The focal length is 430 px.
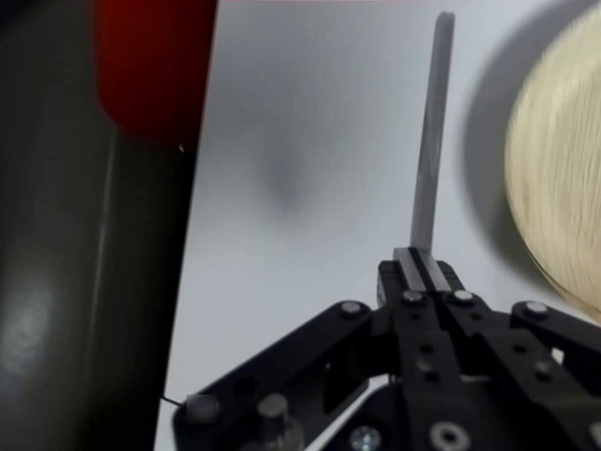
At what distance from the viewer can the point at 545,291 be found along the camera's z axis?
13.99 inches

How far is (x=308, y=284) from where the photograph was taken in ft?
1.473

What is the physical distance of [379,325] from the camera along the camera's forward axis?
0.119 m

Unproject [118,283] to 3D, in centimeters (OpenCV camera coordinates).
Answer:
(-25.4, 8.1, 61.7)

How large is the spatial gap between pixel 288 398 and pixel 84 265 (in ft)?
1.938

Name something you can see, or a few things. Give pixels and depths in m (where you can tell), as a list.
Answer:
- white table (260, 263): 0.472 m
- plastic utensil (432, 145)
- wood-toned plates (597, 156): 0.313 m

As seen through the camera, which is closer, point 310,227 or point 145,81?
point 310,227

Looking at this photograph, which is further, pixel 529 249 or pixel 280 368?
pixel 529 249

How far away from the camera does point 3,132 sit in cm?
64.6

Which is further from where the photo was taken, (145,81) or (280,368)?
(145,81)

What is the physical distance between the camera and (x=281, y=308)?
1.519ft

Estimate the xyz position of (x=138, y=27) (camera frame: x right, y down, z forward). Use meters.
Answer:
(-0.194, -0.239, 0.530)

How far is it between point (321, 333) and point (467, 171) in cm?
31.7

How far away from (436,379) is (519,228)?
0.283 meters

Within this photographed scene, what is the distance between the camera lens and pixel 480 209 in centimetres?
37.6

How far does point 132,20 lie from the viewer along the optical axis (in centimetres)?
53.1

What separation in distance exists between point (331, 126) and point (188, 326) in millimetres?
285

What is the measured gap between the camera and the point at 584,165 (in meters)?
0.317
